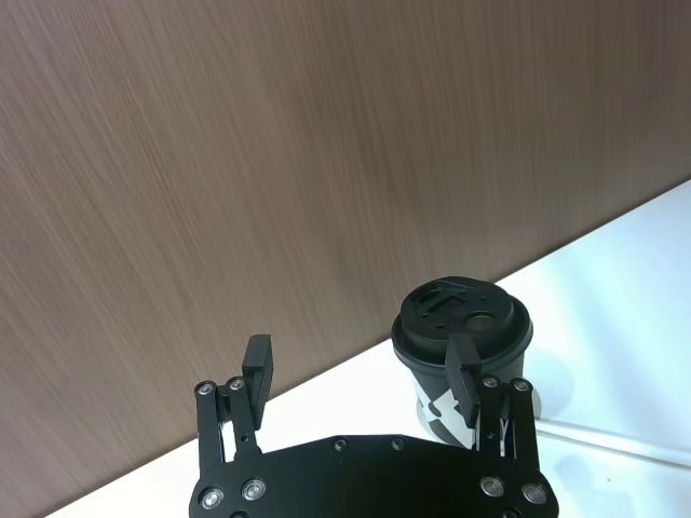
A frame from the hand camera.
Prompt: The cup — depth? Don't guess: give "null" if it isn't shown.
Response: roughly 10 inches

